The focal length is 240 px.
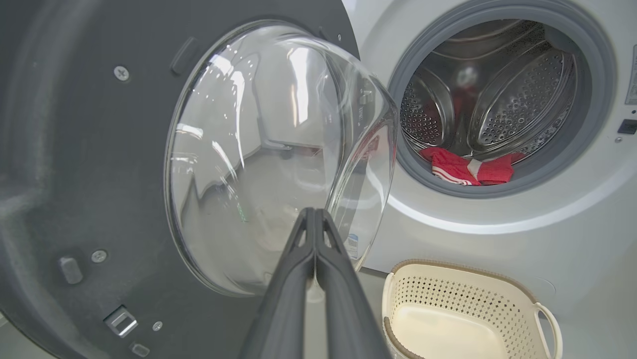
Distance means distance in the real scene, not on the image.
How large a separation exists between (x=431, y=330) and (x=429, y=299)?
0.220 feet

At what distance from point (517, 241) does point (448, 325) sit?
24.9 centimetres

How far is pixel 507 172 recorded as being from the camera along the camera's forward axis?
42.9 centimetres

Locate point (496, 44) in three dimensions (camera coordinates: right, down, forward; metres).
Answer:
(0.412, -0.345, 0.542)

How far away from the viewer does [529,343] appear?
1.406ft

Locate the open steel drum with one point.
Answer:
[518, 99]

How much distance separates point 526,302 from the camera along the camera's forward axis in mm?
456

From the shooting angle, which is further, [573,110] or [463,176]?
[463,176]

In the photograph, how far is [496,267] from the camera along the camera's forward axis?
0.504m

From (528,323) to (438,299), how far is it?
17.1cm

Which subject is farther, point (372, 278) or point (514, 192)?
point (372, 278)

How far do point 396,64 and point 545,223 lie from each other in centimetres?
38.4

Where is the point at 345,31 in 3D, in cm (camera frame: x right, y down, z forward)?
(3.1, -19.3, 28.7)

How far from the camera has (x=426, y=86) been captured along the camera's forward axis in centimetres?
64.2

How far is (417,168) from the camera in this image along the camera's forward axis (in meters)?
0.477

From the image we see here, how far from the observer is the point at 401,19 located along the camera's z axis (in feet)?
1.173

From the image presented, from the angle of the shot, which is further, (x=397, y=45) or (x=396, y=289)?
(x=396, y=289)

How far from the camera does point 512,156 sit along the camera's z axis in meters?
0.438
